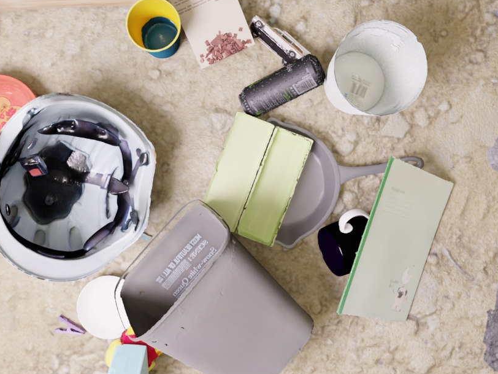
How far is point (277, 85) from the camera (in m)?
0.866
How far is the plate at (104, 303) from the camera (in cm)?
92.3
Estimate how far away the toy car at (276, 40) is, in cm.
91.6
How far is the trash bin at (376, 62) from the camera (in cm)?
86.2
